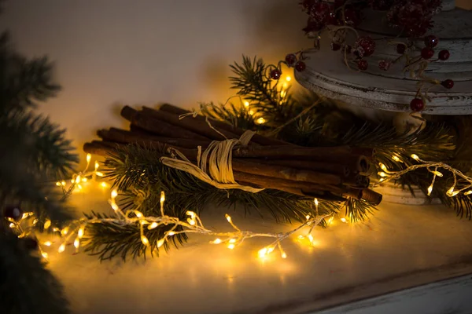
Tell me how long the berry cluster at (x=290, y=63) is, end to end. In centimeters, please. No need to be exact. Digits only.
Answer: 4
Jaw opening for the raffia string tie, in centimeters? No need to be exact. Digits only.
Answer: 4
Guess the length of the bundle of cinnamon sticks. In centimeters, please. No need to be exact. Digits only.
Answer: 24
